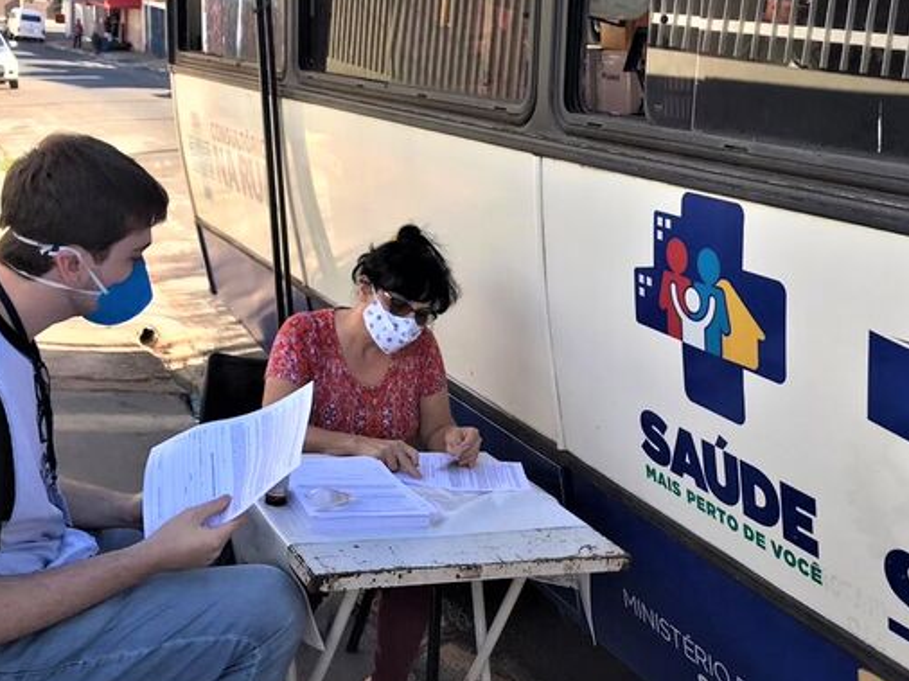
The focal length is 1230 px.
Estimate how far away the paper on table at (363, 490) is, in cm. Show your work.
Opposite edges: (290, 501), (436, 508)
Actual span ~ 28.3 cm
Span in the image = sqrt((436 - 290)**2 + (508 - 501)**2) = 146 px
Depth = focal length * actual span / span in the image = 1230 * 28.3 / 146 = 238.4 cm
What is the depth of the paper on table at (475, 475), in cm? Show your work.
Opposite edges: (403, 480), (529, 482)
Actual span ~ 27.1 cm
Span in the image = sqrt((529 - 403)**2 + (482 - 480)**2) = 126 px
Depth = focal length * actual span / span in the image = 1230 * 27.1 / 126 = 264.5 cm
